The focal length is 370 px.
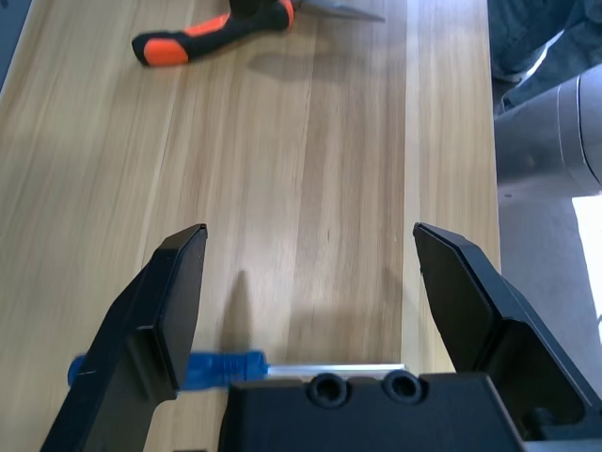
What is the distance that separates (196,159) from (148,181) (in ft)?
0.10

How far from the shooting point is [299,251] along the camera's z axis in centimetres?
20.3

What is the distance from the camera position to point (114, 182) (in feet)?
0.71

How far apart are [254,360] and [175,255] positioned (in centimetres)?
10.1

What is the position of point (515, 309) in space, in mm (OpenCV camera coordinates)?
(49, 18, 83)

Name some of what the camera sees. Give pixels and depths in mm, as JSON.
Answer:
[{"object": "blue-handled screwdriver", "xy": [220, 366], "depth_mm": 182}]

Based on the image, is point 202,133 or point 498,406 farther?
point 202,133

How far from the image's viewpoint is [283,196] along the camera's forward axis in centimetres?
21.1

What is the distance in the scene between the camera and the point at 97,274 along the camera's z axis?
203mm

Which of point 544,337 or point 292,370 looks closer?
point 544,337

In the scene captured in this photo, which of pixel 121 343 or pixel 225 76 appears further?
pixel 225 76

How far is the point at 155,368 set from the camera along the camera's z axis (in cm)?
8.4

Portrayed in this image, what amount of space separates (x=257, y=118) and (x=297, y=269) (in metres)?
0.10

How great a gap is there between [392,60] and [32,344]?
26.4 centimetres

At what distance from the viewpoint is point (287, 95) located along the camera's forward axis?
22.8 centimetres

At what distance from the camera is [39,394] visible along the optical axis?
0.613 feet

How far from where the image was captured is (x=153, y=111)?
22.6 cm

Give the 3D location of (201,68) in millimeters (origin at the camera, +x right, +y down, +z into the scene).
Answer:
(-62, -101, 233)
